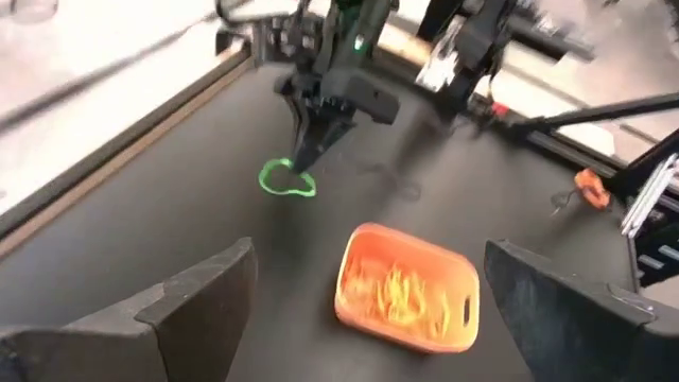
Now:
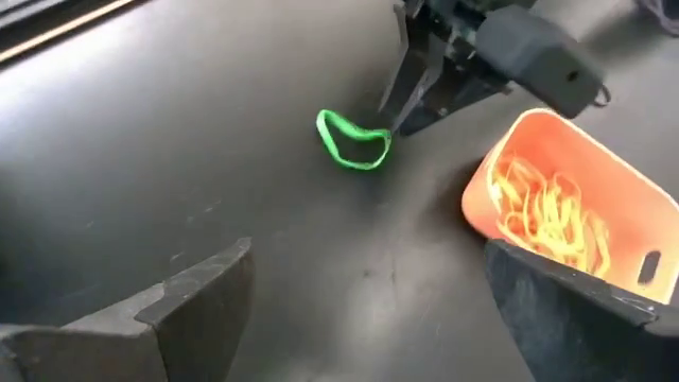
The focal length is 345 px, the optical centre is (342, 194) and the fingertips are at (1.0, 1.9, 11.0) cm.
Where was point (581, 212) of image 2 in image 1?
[420, 284]
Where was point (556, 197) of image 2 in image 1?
[398, 280]
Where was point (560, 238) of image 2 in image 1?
[408, 310]
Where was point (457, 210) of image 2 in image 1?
[332, 315]
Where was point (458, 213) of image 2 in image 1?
[334, 318]
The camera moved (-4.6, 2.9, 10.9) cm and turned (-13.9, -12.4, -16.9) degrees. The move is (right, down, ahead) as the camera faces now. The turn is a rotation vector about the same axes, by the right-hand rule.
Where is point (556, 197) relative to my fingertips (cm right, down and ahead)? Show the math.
In image 1: (398, 280)
Lens distortion: small
Corrected for the turn = (398, 280) rotated by (13.9, 12.4, 16.9) degrees = (458, 221)
Shift in x = 458 − 556 = -98 px
Pixels from centre = 458 − 342 = 116 px
Depth = (focal length × move right − pixels from centre × move ahead) ÷ shift = (345 × (-4.6) − 116 × 10.9) ÷ (-98) = (-1587 − 1264.4) ÷ (-98) = -2851.4 ÷ (-98) = 29.1 cm
Right of the camera ≈ 18.3 cm
Down from the camera ≈ 0.3 cm
Offset = (right, down, depth) − fingertips = (18.3, 0.3, 29.1) − (1.0, 1.9, 11.0) = (17.3, -1.6, 18.1) cm
If I closed now, would that point be between the fingertips? no
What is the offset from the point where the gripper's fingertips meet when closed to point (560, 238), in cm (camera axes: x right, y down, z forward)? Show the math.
In image 1: (408, 310)
Lens distortion: small
Corrected for the turn = (408, 310) rotated by (13.9, 12.4, 16.9) degrees = (457, 252)
Shift in x = 457 − 560 = -103 px
Pixels from centre = 457 − 342 = 115 px
Depth = (focal length × move right − pixels from centre × move ahead) ÷ shift = (345 × (-4.6) − 115 × 10.9) ÷ (-103) = (-1587 − 1253.5) ÷ (-103) = -2840.5 ÷ (-103) = 27.6 cm
Right of the camera ≈ 17.7 cm
Down from the camera ≈ 3.5 cm
Offset = (right, down, depth) − fingertips = (17.7, 3.5, 27.6) − (1.0, 1.9, 11.0) = (16.7, 1.6, 16.6) cm
If I closed now, would that point be between the fingertips? no
